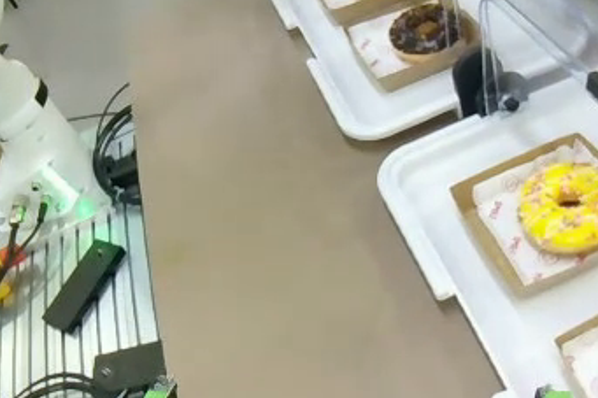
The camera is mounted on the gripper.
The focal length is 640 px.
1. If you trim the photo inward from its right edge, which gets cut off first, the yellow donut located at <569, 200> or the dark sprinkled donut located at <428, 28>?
the yellow donut
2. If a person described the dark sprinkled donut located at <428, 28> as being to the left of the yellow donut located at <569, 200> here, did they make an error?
no
